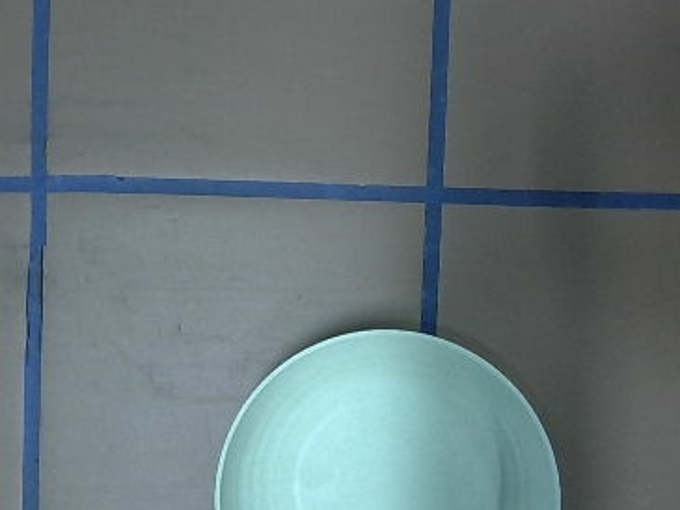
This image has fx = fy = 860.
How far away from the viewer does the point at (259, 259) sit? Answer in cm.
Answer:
52.6 cm
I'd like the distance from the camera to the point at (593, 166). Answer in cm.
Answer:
51.6 cm
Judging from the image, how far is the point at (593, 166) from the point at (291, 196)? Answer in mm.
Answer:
182 mm
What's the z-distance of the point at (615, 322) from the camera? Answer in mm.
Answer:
521 mm
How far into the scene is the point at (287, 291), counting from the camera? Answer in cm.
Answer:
52.7 cm
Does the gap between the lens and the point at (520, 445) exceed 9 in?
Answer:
yes
